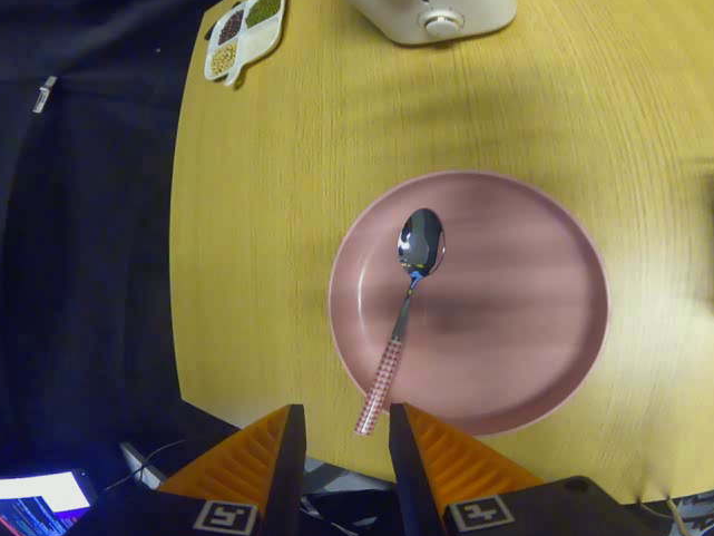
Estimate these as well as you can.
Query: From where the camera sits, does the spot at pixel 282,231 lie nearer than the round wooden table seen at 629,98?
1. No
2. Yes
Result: 1
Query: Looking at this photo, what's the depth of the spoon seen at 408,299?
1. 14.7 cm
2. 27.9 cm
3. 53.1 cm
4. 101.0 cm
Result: 2
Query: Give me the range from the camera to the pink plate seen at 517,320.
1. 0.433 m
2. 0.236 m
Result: 2
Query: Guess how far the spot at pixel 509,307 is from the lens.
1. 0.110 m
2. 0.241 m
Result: 2
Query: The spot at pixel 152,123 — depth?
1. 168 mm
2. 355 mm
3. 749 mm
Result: 3
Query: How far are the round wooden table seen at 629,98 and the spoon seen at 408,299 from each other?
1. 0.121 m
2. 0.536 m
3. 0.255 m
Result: 3
